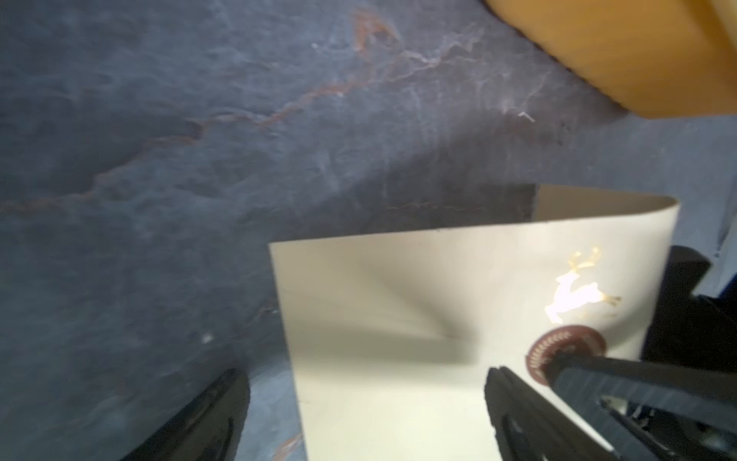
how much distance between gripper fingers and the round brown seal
~3.4 in.
